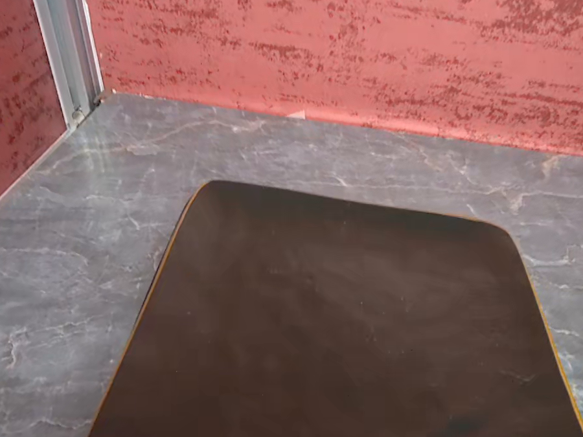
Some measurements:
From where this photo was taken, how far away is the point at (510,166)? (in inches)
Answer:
16 in
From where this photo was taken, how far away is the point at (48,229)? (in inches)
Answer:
12 in
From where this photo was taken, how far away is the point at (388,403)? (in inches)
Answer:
8 in
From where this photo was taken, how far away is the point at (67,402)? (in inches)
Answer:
8 in
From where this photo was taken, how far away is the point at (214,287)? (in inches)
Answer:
9 in
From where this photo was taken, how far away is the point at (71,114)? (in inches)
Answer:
18 in
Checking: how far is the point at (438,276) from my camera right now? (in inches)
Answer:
10 in
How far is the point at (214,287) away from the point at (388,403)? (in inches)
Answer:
4 in
